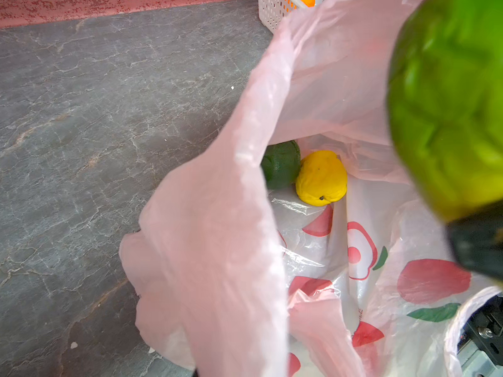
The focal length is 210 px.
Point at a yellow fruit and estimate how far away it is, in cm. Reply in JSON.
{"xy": [322, 175], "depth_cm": 28.3}
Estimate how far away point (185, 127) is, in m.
0.360
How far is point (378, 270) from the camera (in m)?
0.246
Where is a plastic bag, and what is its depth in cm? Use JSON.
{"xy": [310, 254], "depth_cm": 28.9}
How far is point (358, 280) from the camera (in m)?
0.243
